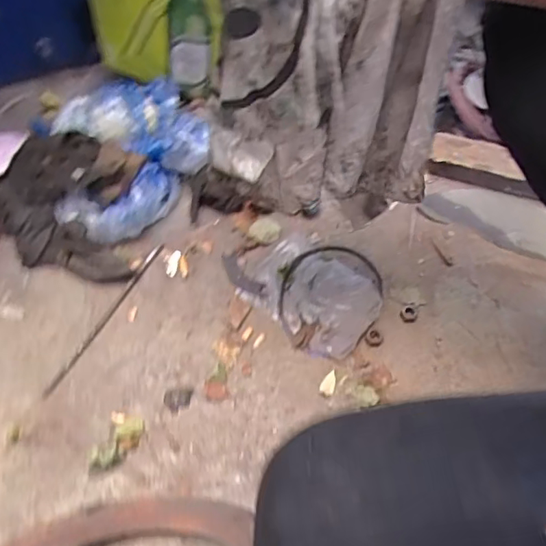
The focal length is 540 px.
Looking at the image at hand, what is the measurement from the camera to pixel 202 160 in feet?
2.988

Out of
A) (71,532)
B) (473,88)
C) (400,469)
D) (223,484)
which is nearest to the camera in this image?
(400,469)

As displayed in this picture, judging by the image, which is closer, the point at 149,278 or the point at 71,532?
the point at 71,532

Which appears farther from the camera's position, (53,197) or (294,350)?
(53,197)

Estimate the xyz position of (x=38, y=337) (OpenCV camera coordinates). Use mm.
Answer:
(-345, 97, 820)

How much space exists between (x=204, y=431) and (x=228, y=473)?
7.1cm

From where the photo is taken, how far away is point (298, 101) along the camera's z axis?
1.699ft

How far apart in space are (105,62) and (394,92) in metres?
0.725

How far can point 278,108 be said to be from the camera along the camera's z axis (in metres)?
0.532

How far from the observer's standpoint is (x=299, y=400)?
0.753 metres

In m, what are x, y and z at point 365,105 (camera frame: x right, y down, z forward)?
(0.093, -0.165, 0.534)

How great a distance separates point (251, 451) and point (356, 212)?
0.351 m

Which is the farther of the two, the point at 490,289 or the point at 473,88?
the point at 473,88

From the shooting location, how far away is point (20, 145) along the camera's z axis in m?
0.951

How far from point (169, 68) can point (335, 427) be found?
845mm

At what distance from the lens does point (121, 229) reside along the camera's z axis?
86.4cm

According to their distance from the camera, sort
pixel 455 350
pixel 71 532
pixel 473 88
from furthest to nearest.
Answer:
pixel 473 88, pixel 455 350, pixel 71 532

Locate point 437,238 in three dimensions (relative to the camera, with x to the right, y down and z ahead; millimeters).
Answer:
(275, -57, 882)

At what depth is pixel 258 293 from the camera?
2.759 ft

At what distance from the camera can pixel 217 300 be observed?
0.835m

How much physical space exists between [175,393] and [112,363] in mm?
107

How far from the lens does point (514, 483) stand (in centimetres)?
26.6

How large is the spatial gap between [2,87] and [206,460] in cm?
81.3
